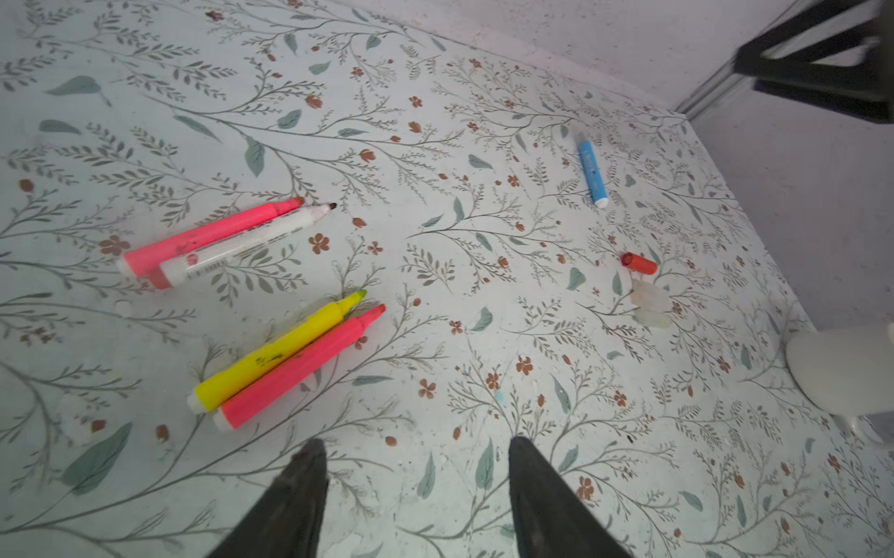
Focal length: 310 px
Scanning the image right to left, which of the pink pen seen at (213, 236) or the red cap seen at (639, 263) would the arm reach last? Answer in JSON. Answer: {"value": "the pink pen"}
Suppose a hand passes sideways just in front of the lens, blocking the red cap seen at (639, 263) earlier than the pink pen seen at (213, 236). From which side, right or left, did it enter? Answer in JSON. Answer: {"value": "right"}
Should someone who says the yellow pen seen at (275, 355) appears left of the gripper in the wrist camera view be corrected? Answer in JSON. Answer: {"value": "no"}
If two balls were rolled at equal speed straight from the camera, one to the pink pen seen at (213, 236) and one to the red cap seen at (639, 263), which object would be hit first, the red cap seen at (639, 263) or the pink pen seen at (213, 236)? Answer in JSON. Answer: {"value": "the pink pen"}
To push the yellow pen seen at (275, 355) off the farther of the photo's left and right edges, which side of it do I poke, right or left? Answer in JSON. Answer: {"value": "left"}
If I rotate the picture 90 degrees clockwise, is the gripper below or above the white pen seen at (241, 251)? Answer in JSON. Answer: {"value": "below"}
